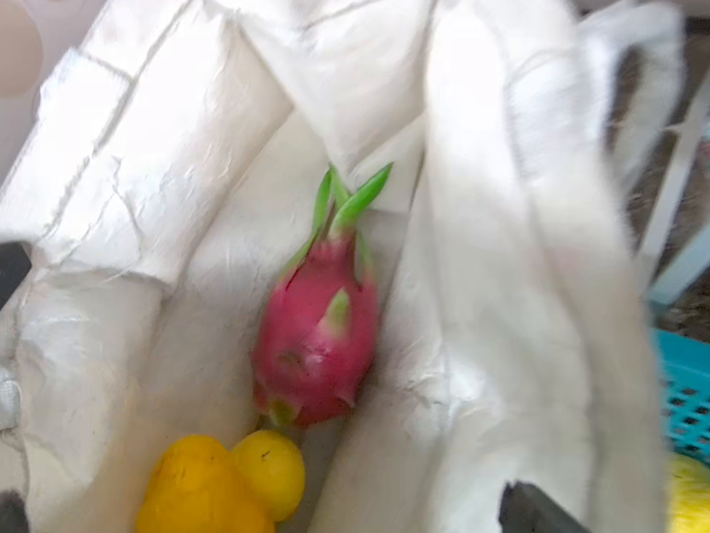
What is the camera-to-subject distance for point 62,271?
0.26 m

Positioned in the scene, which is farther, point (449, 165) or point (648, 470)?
point (449, 165)

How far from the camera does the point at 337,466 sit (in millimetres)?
349

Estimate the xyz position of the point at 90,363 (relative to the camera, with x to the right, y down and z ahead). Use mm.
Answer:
(-140, 48, 238)

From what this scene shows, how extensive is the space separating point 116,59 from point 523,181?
0.20 meters

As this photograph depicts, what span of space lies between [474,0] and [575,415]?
5.75 inches

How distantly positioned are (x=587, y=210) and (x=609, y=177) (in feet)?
0.04

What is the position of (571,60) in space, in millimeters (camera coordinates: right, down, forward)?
(67, -62, 168)

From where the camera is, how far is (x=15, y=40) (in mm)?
501

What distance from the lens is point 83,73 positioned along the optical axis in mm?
220

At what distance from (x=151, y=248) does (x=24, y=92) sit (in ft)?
1.37

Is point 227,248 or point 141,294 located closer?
point 141,294

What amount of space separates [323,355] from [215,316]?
0.09m

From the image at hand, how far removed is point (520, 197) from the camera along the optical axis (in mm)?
187

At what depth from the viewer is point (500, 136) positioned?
0.19 m

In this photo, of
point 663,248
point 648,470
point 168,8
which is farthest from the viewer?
point 663,248

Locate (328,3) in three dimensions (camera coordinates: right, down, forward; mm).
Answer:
(-12, -102, 196)

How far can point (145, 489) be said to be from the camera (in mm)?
302

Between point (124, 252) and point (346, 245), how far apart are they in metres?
0.16

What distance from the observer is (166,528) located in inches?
11.27

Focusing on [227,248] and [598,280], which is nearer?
[598,280]

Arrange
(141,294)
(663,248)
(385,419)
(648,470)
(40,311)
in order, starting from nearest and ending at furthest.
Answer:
1. (648,470)
2. (40,311)
3. (141,294)
4. (385,419)
5. (663,248)

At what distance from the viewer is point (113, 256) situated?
274 millimetres
